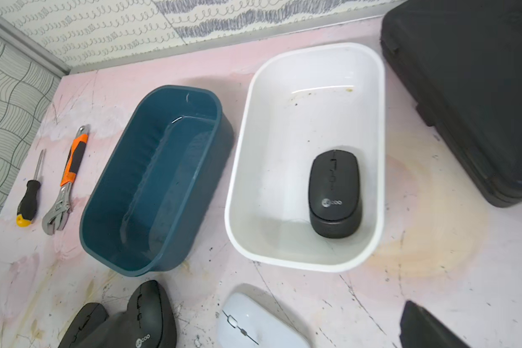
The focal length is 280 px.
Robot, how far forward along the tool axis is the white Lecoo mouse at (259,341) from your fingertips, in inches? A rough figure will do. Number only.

5

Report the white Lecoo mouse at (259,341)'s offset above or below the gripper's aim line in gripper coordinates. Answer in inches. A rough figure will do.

down by 8

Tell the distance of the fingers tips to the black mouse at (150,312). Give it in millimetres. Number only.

307

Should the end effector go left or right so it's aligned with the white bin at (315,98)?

right

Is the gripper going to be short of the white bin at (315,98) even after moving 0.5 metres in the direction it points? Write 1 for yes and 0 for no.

0

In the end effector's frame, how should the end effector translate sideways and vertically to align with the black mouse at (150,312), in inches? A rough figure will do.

left by 6, down by 8

